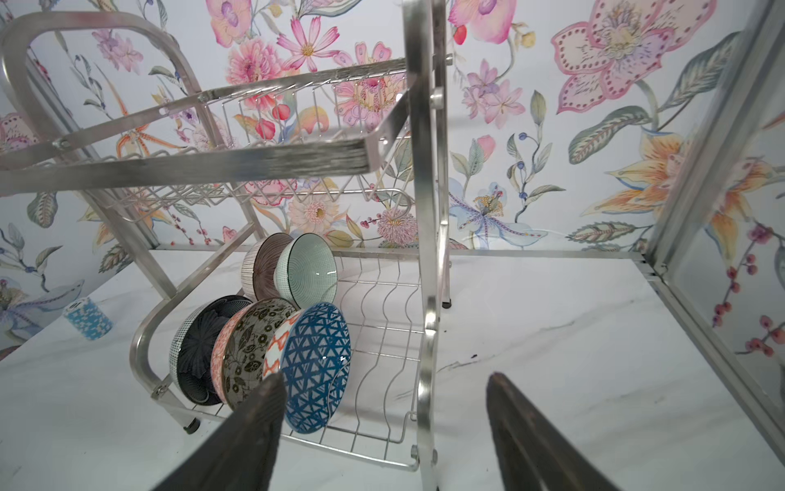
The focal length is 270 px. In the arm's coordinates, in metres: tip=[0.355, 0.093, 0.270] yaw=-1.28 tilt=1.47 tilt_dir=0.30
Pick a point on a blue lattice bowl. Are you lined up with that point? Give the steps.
Blue lattice bowl: pixel (316, 365)
Spot straight below the gripper: below the picture
Error right in the picture ≈ -0.095 m
Error up in the picture ≈ 0.130 m
Picture right, in the arm's axes = (cos(yaw), sin(yaw)) = (cos(-1.28), sin(-1.28)) = (0.287, -0.958)
Picture up, in the arm's axes = (-sin(yaw), cos(yaw)) = (0.958, 0.287)
Move = error right × picture right + error up × picture up = -0.095 × (0.287, -0.958) + 0.130 × (0.958, 0.287) = (0.097, 0.128) m
Goal = tip + move = (0.355, 0.093) + (0.097, 0.128) = (0.452, 0.221) m
Length of the move = √(0.097² + 0.128²) = 0.161 m
Lined up (within 0.02 m)? 0.161 ≥ 0.02, so no
